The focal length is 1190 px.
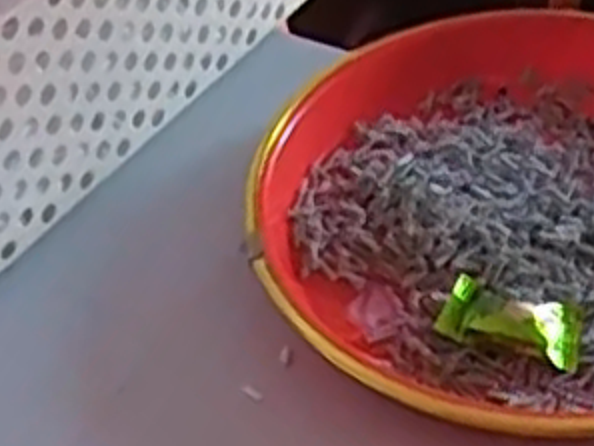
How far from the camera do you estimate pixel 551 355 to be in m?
0.406

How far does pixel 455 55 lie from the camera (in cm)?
52.8

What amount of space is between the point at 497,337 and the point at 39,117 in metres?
0.185

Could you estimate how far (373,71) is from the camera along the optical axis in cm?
52.0

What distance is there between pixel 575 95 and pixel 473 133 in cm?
5.6

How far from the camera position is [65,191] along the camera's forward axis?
47.7 cm

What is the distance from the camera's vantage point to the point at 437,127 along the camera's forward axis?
50.4 cm

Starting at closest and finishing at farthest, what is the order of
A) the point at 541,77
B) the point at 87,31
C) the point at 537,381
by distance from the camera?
the point at 537,381 → the point at 87,31 → the point at 541,77

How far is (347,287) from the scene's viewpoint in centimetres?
44.8

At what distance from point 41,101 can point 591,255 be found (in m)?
0.211

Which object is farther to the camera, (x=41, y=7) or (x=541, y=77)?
(x=541, y=77)

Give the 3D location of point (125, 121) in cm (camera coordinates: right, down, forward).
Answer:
(-7.0, -4.2, 49.4)

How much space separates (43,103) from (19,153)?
20 millimetres

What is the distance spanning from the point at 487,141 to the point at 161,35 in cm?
14.1

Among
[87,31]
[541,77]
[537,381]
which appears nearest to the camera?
[537,381]

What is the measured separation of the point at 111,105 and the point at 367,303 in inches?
5.25

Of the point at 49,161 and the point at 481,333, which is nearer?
the point at 481,333

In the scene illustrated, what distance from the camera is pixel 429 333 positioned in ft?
1.384

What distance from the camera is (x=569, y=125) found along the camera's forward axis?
1.645 ft

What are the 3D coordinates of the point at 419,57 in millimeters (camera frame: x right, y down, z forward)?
(54, -74, 527)

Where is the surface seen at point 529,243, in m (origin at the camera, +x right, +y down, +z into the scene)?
(0.088, 0.008, 0.444)

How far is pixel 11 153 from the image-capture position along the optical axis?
17.27 inches

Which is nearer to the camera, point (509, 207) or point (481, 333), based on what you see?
point (481, 333)
